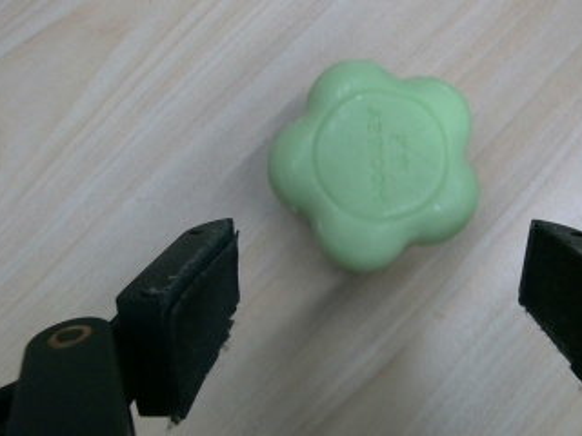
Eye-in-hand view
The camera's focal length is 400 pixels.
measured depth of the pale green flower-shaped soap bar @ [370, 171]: 0.112 m.
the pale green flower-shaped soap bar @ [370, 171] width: 0.061 m.
